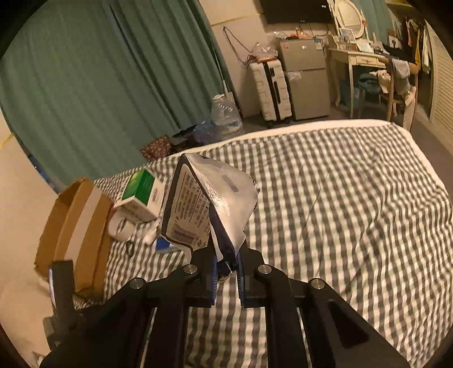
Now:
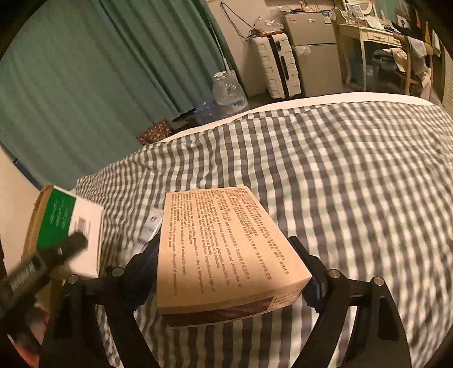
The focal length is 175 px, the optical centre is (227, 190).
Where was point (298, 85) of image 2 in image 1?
[289, 109]
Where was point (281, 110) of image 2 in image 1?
[254, 139]
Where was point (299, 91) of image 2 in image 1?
[290, 114]
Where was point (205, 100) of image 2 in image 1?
[204, 119]
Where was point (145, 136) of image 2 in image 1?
[147, 149]
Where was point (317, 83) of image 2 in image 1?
[306, 106]
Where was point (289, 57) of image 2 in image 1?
[282, 82]
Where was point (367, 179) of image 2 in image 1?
[303, 182]
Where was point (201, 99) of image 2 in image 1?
[200, 118]
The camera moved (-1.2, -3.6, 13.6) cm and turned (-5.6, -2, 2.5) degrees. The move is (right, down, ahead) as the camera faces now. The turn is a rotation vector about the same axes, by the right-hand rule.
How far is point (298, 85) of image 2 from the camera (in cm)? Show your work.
In image 1: (289, 109)
Lens distortion: too large to triangulate
Depth ≈ 115.3 cm
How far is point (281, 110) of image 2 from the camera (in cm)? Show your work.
In image 1: (254, 139)
Lens distortion: too large to triangulate
Depth ≈ 24.2 cm
